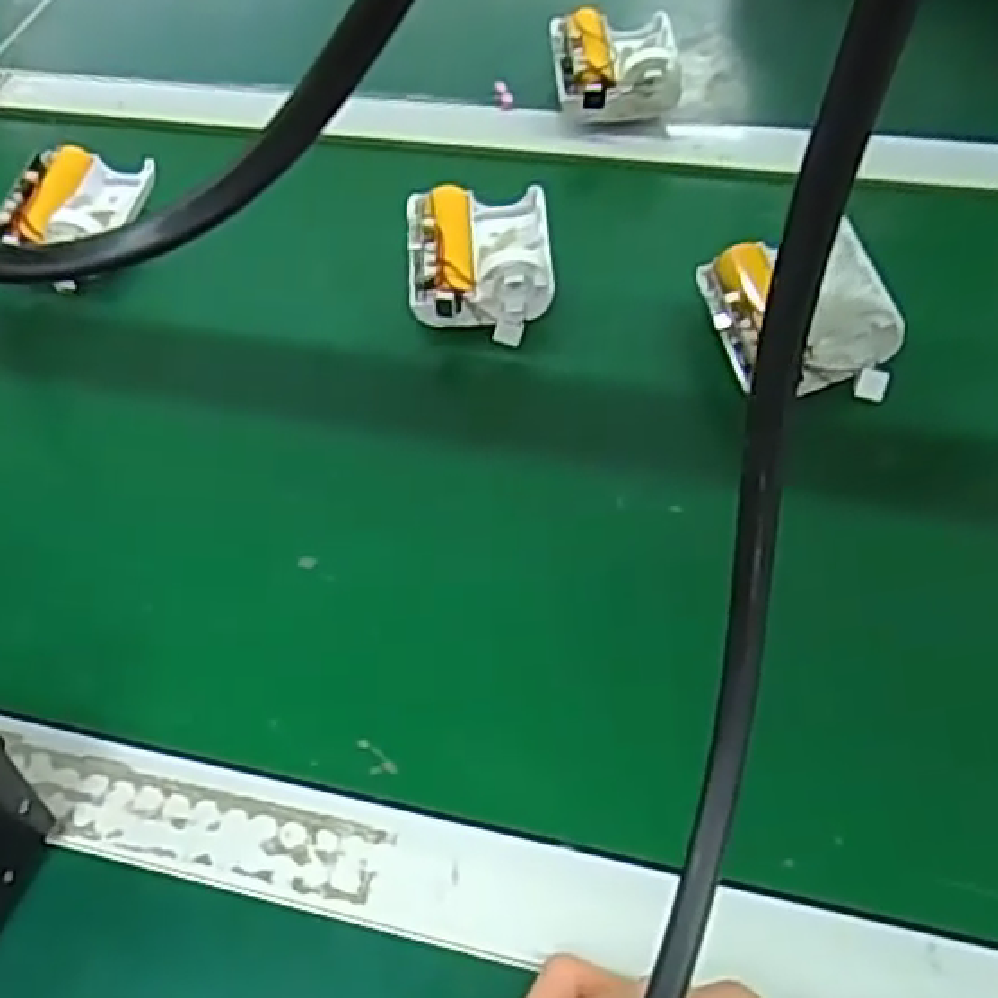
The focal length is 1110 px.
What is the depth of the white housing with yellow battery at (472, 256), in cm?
55.6
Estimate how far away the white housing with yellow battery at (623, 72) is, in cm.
64.9
